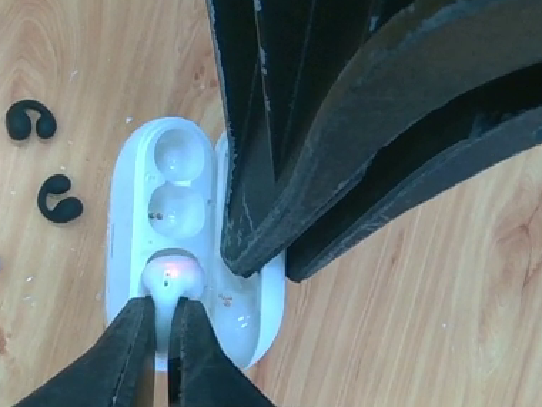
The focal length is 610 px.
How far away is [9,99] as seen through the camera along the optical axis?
322 millimetres

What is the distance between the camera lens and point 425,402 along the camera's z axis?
45.1 cm

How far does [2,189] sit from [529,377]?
16.26 inches

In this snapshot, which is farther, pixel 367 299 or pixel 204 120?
pixel 367 299

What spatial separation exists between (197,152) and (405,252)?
1.013ft

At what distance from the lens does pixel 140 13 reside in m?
0.357

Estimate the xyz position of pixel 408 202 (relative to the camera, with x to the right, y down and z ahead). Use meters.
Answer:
(0.027, 0.000, 0.130)

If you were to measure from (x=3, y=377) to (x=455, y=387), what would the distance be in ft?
1.048

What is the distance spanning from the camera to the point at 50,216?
32.6cm

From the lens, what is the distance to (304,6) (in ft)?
0.391

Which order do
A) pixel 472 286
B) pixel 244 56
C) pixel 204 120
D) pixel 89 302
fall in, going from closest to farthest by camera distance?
1. pixel 244 56
2. pixel 89 302
3. pixel 204 120
4. pixel 472 286

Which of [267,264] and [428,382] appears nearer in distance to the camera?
[267,264]

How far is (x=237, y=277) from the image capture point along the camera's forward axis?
6.08 inches

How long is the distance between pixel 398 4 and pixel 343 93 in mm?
13

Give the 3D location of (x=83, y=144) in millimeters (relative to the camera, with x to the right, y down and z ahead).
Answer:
(-107, -34, 340)

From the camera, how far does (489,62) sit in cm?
7.9

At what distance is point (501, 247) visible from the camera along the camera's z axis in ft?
1.585

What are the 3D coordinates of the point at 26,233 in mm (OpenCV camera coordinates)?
(-136, 16, 325)

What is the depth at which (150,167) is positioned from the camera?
154mm

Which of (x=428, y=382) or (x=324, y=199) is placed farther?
(x=428, y=382)

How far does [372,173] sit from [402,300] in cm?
33.1

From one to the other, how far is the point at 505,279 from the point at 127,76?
12.51 inches

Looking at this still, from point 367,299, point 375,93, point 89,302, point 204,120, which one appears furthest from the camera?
point 367,299
